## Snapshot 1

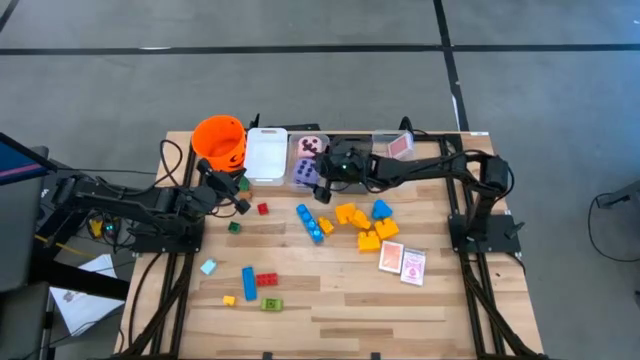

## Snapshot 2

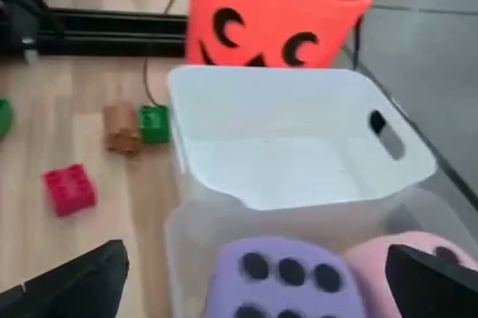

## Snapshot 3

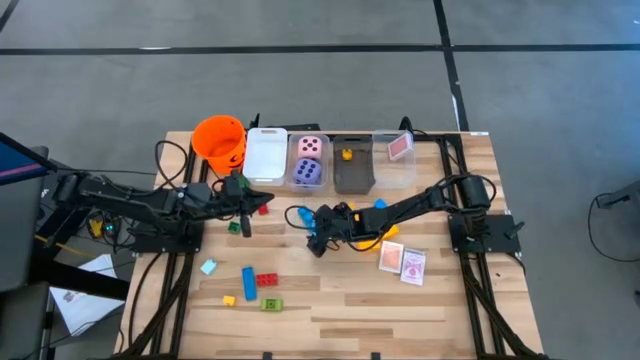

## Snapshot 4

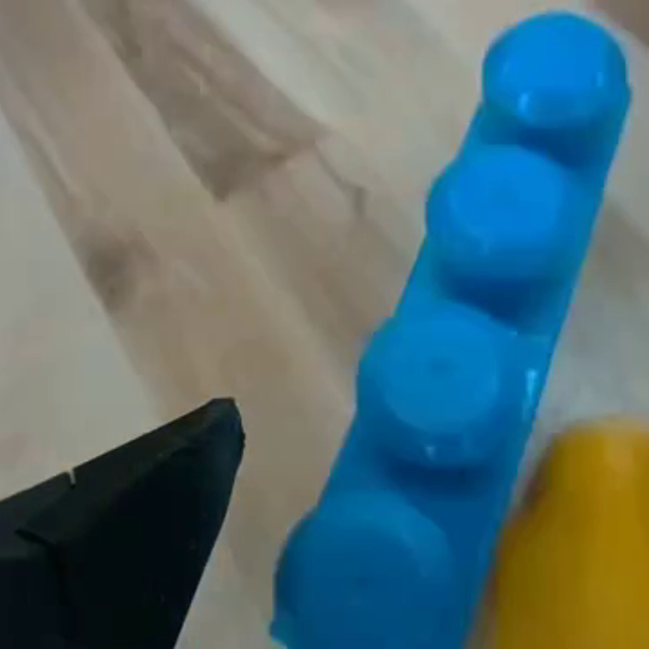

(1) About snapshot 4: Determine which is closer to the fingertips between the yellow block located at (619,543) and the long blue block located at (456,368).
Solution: The long blue block.
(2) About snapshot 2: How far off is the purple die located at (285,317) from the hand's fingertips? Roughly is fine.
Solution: Approximately 7 cm.
